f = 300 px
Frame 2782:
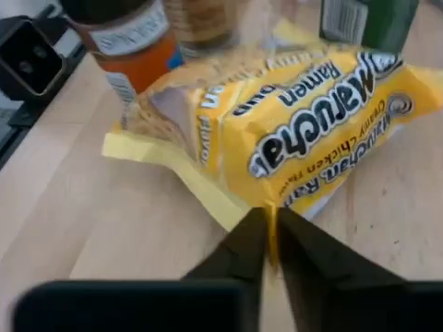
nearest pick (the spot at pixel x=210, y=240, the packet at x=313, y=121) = The packet at x=313, y=121
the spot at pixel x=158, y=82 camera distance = 144 mm
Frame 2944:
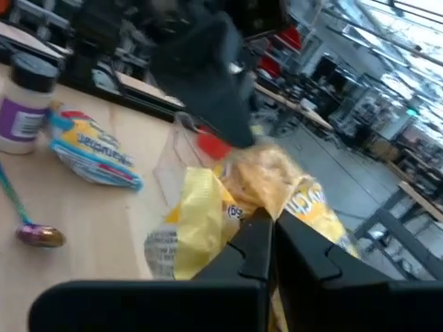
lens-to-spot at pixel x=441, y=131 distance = 4577 mm
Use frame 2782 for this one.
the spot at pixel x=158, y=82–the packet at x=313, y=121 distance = 76 mm
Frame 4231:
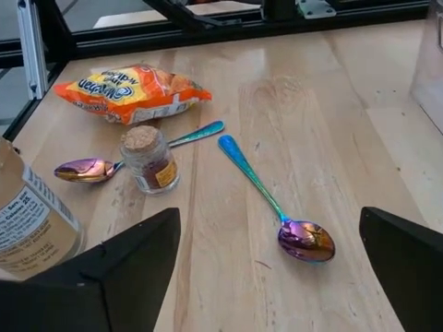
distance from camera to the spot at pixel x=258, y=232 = 240 mm
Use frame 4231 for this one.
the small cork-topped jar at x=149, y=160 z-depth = 255 mm
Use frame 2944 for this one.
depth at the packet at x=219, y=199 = 104 mm
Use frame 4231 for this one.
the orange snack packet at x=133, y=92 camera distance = 311 mm
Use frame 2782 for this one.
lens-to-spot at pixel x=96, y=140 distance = 212 mm
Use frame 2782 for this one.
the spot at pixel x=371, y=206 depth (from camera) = 146 mm
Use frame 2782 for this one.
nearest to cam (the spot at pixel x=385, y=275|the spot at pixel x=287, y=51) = The spot at pixel x=385, y=275
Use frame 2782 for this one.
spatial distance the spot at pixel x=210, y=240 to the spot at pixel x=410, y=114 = 113 mm
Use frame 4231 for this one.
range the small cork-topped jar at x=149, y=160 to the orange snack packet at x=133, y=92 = 95 mm
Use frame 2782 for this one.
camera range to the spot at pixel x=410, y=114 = 131 mm
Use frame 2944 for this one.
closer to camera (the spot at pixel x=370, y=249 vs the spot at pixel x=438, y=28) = The spot at pixel x=370, y=249
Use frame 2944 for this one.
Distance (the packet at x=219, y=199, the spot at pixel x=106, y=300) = 70 mm
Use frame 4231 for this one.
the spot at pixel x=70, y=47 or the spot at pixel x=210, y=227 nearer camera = The spot at pixel x=210, y=227
